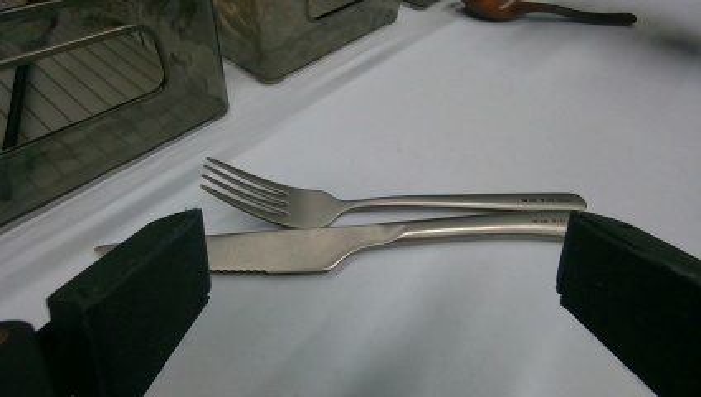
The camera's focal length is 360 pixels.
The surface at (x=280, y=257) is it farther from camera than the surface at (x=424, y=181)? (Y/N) N
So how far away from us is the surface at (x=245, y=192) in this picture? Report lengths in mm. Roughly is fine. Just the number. 166
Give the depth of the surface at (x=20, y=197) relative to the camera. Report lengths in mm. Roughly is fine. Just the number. 148
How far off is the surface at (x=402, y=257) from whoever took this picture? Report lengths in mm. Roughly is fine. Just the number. 164
